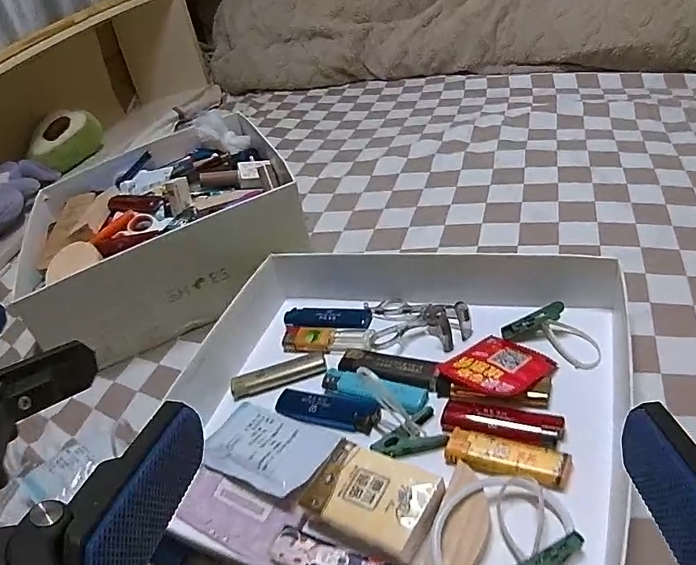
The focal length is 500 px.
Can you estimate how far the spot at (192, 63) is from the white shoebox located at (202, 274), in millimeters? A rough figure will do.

~784mm.

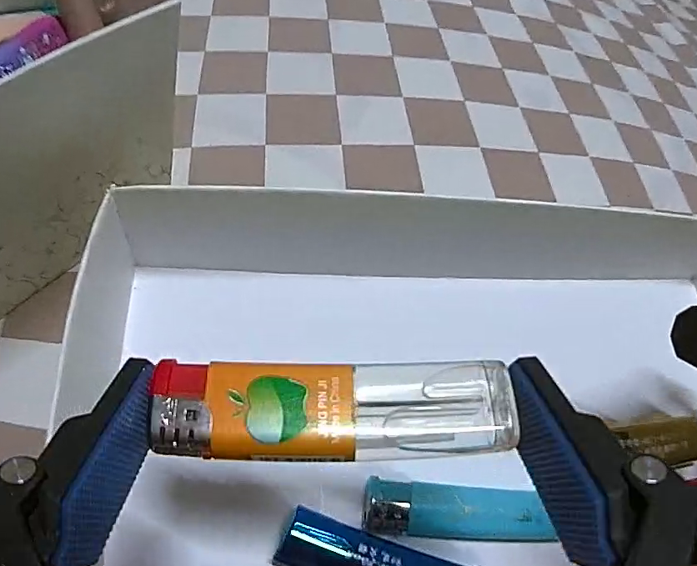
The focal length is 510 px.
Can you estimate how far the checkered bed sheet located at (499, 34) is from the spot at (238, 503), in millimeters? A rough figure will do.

~348mm.

